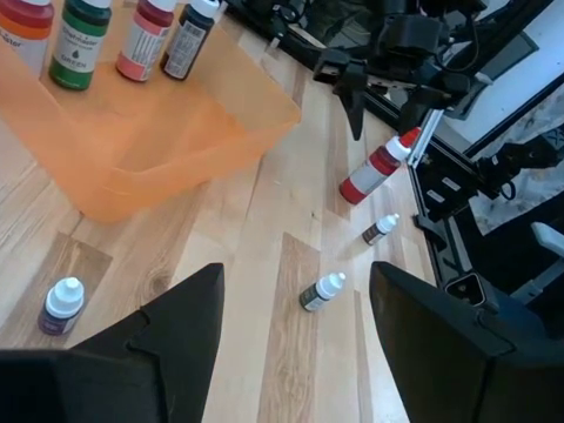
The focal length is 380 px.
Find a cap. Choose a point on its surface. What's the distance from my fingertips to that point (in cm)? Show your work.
Where the fingertips would meet: pixel (301, 282), depth ~ 11.0 cm
Cap: pixel (66, 294), depth ~ 19.8 cm
Ahead = object depth - fingertip depth = 19.8 - 11.0 = 8.8 cm
Right of the fingertips ~ -11.4 cm
Down from the fingertips ~ 2.2 cm
Distance = sqrt(ahead**2 + right**2 + down**2) = sqrt(8.8**2 + (-11.4)**2 + 2.2**2) = 14.6 cm
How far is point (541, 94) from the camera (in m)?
2.96
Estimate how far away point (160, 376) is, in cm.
6.1
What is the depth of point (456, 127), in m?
3.60
